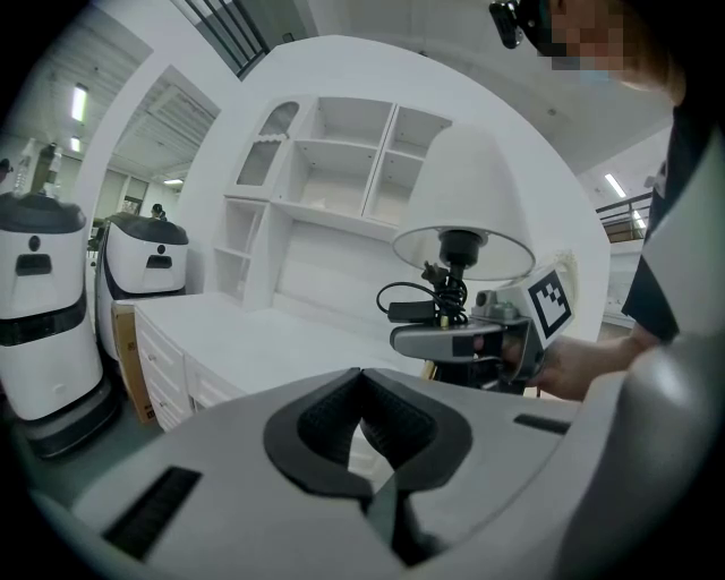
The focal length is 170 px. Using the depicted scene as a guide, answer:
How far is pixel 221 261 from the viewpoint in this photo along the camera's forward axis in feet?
2.402

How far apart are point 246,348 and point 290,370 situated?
0.162 meters

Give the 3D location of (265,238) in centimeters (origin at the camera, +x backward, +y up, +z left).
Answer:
(-68.3, 22.8, 43.3)

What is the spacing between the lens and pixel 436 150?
0.165m

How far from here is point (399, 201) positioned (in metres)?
0.802

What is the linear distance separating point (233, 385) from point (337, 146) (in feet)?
2.997

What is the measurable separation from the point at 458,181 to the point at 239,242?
1.056 m

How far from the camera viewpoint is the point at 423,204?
0.491 ft

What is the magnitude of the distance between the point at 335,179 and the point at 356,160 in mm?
187

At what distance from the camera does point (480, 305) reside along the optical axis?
185 mm

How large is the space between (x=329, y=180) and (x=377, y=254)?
0.495 m

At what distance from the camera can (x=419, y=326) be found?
17.5cm

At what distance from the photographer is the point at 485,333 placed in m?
0.139

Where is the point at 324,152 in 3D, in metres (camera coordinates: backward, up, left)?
(-0.668, 0.648, 0.182)

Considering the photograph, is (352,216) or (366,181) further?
(366,181)

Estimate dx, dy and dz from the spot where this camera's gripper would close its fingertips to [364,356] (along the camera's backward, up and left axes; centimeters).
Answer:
(-53.6, -21.0, 0.4)

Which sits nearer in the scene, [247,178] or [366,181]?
[247,178]

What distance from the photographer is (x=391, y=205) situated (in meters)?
0.806

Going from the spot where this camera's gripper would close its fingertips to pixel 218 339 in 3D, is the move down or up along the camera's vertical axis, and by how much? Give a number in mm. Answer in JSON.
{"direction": "down", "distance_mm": 100}

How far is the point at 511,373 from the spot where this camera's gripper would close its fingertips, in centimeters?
13.9

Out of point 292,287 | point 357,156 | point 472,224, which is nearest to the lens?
point 472,224

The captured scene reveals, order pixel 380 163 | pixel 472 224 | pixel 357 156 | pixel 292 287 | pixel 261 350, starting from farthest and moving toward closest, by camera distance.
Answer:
pixel 292 287 → pixel 357 156 → pixel 380 163 → pixel 261 350 → pixel 472 224

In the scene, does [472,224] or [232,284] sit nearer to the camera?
[472,224]

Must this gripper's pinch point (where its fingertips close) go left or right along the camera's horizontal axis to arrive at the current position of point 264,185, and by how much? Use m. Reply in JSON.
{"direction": "left", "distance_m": 0.431}

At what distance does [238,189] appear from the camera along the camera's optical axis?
618 mm

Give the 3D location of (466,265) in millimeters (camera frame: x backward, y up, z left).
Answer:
(-176, 27, -117)

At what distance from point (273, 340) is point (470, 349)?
0.599 m
